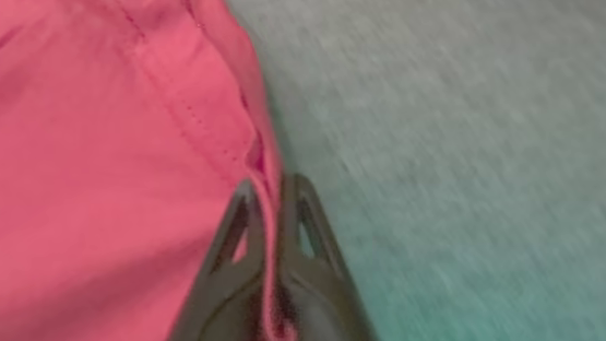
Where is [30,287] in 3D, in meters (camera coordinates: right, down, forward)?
(-0.060, 0.026, 0.116)

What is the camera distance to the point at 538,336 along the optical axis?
0.113m

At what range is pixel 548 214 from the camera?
4.83 inches

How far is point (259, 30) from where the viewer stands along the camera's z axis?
0.161 meters

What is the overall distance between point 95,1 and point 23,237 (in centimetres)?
7.2

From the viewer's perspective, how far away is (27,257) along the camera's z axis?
123 millimetres

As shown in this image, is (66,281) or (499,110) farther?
(499,110)

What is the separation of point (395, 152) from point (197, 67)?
0.182ft

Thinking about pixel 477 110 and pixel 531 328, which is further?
pixel 477 110

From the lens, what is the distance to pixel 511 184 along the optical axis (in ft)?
0.417

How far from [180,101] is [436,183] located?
6.7 centimetres

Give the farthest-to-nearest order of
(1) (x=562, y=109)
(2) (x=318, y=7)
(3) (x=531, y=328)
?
1. (2) (x=318, y=7)
2. (1) (x=562, y=109)
3. (3) (x=531, y=328)

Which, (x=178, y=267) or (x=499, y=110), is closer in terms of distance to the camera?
(x=178, y=267)

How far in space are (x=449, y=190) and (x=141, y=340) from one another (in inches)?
3.01

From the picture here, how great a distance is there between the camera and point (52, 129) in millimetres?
144

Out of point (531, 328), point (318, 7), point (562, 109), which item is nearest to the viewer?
point (531, 328)

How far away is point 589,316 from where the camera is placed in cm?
11.3

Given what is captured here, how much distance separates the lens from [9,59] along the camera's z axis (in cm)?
15.3

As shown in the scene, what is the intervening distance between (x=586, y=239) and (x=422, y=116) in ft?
0.151

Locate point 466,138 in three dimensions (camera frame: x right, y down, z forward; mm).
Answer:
(40, -8, 134)

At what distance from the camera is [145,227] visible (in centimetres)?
12.0

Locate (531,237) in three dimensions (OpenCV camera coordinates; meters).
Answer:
(0.050, 0.015, 0.121)
